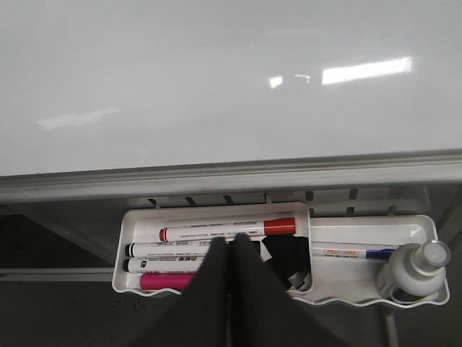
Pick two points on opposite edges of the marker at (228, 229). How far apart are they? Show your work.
Real size ≈ 14.2 cm
Edge pixels: (159, 234), (295, 225)
Size in pixels = √((295 - 159)² + (234 - 225)²) = 136 px
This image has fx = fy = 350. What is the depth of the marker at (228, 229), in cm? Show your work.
Distance = focal length · real size / size in pixels = 350 · 14.2 / 136 = 36.5 cm
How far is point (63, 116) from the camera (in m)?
0.23
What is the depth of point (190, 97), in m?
0.21
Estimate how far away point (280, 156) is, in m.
0.21
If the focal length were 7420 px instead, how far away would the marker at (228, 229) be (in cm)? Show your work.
Distance = focal length · real size / size in pixels = 7420 · 14.2 / 136 = 774.7 cm
